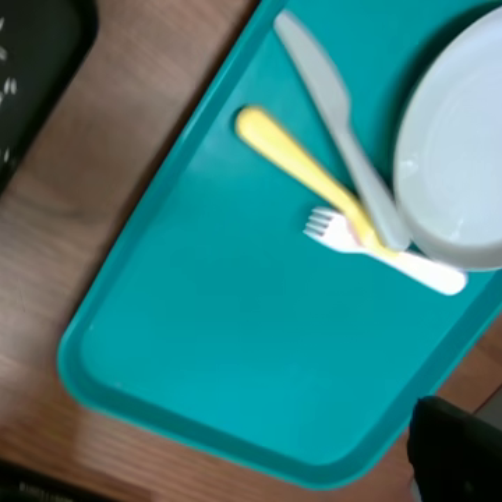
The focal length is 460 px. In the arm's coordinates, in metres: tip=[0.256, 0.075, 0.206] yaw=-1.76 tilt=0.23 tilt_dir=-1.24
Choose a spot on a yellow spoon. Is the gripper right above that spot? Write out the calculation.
Yellow spoon: at (261, 133)
Going straight down, the gripper lands at: (131, 192)
Offset right in the image: about 0.083 m
Offset up in the image: about 0.039 m
Image right, in the arm's axes = (cos(yaw), sin(yaw)) = (cos(-1.76), sin(-1.76)) = (-0.188, -0.982)
Image up, in the arm's axes = (-sin(yaw), cos(yaw)) = (0.982, -0.188)
Move = offset right * image right + offset up * image up = 0.083 * (-0.188, -0.982) + 0.039 * (0.982, -0.188) = (0.023, -0.089) m
Goal = tip + move = (0.256, 0.075) + (0.023, -0.089) = (0.279, -0.014) m
Distance to move = sqrt(0.023^2 + (-0.089)^2) = 0.092 m
Lined up (within 0.02 m)? 0.092 >= 0.02, so no
